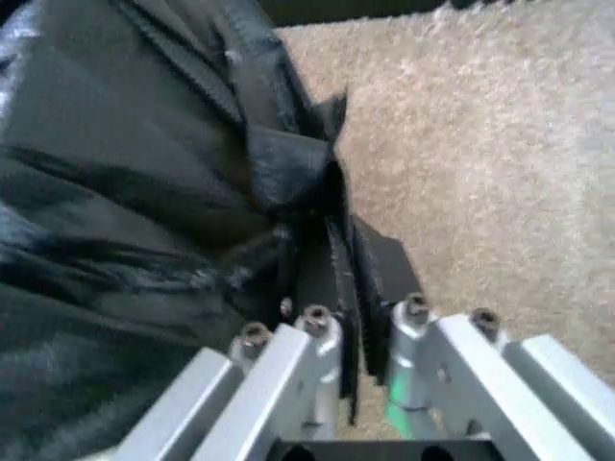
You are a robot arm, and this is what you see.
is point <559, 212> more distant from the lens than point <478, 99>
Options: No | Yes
No
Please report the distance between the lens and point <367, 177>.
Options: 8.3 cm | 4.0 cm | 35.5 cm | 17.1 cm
35.5 cm
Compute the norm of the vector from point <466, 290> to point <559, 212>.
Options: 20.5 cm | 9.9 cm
9.9 cm
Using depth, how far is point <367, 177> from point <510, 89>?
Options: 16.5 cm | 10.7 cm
16.5 cm
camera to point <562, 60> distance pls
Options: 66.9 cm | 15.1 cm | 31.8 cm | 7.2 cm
31.8 cm
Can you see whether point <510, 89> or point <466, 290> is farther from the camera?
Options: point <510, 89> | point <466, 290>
point <510, 89>
